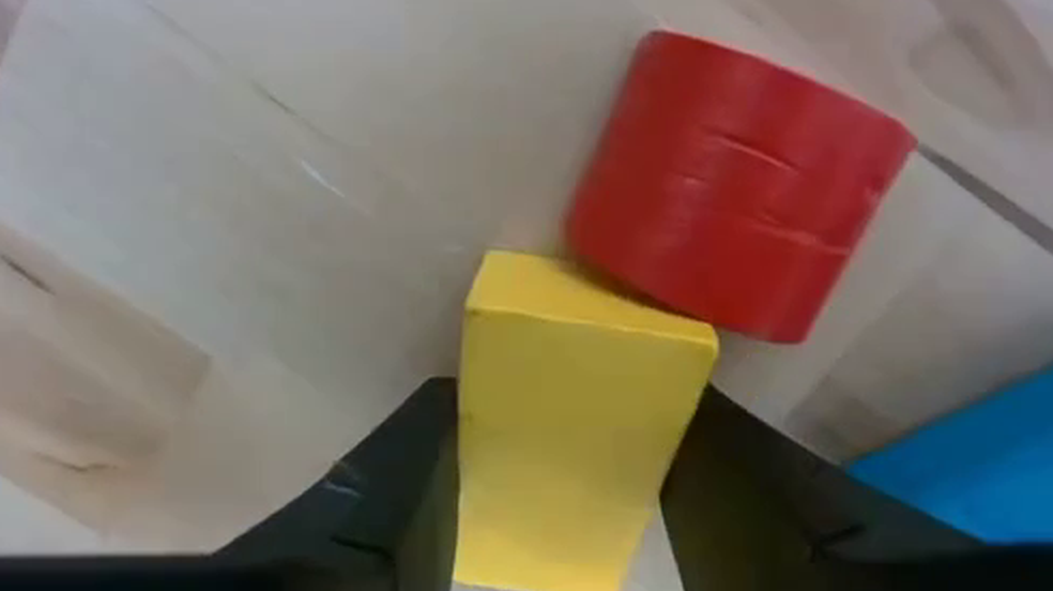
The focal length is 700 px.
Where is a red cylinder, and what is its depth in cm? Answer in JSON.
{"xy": [743, 183], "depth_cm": 7.8}
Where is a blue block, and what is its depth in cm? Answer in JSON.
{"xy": [1043, 437], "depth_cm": 9.4}
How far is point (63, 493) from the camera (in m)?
0.118
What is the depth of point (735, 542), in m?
0.076
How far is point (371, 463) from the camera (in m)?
0.074
